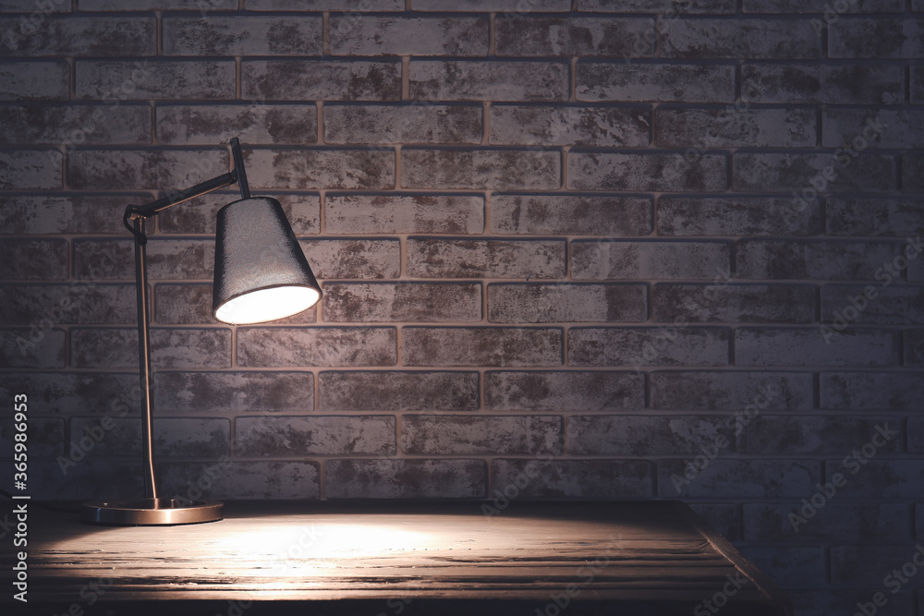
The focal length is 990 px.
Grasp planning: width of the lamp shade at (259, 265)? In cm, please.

13.9

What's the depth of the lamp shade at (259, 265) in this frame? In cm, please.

109.3

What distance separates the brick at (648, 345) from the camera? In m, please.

1.421

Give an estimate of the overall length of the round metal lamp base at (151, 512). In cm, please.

16.4

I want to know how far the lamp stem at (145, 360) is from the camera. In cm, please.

120.5

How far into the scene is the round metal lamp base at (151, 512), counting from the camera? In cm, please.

117.6

